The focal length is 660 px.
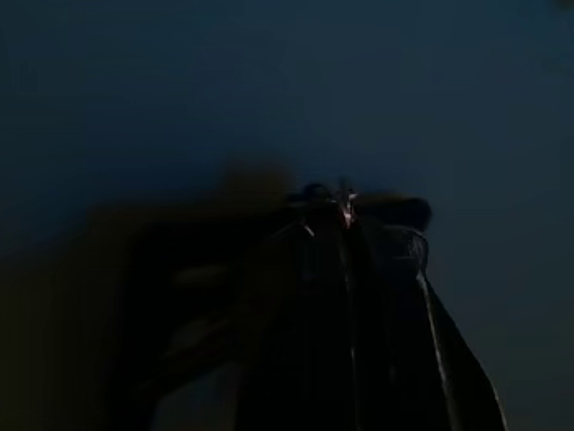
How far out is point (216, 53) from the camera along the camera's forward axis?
0.099 m

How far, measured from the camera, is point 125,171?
10.5 cm

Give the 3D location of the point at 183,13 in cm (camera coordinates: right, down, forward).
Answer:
(-1.5, -2.8, 9.3)

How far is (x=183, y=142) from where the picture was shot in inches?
4.20

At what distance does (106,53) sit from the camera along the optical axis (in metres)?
0.091

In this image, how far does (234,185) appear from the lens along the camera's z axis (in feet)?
0.379

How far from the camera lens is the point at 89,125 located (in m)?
0.097

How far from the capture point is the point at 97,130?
9.9 cm

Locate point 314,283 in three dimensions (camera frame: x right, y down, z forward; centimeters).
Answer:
(0.4, 0.9, 8.8)

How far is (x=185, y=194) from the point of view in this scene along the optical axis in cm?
11.2

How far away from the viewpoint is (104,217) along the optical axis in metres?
0.108

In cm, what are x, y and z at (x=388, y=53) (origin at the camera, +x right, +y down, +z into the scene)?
(1.8, -2.8, 11.2)

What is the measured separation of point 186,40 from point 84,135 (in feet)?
0.068
